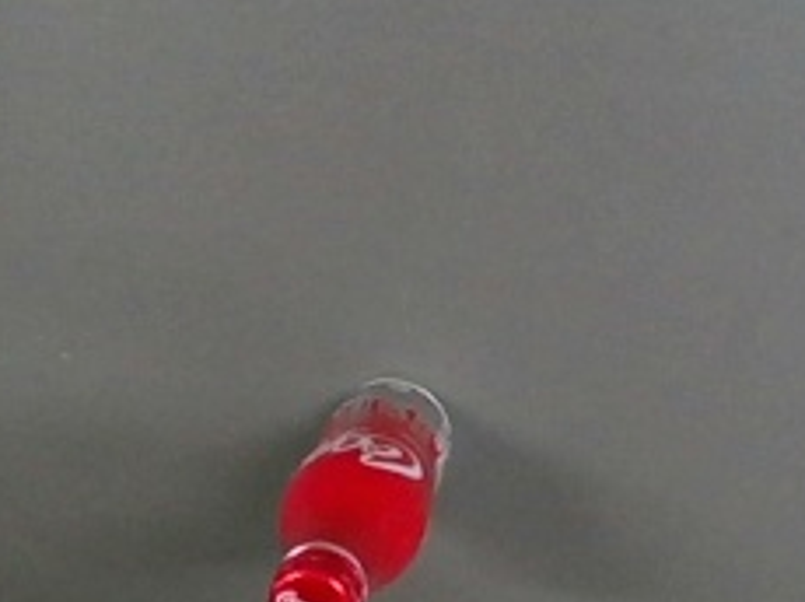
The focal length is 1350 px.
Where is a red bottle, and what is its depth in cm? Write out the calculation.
Pixel: (362, 491)
Opposite edges: (289, 492), (422, 536)
Apparent span = √((422 − 289)² + (536 − 492)²) = 140 px
Real span ≈ 5.0 cm
Depth = focal length × real span / apparent span = 1350 × 5.0 / 140 = 48.2 cm
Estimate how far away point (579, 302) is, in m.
0.58
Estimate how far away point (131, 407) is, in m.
0.60
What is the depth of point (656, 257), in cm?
57.7
